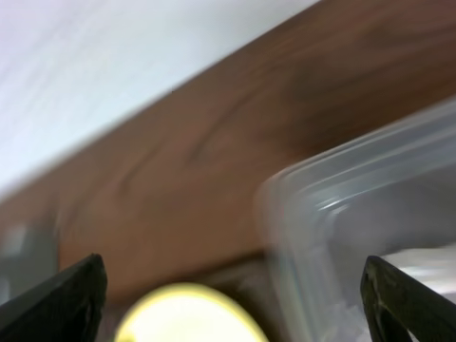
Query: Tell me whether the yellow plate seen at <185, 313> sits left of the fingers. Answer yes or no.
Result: yes
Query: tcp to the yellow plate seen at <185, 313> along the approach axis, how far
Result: 134 millimetres
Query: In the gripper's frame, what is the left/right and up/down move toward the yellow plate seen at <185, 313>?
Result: left by 42 millimetres; down by 171 millimetres
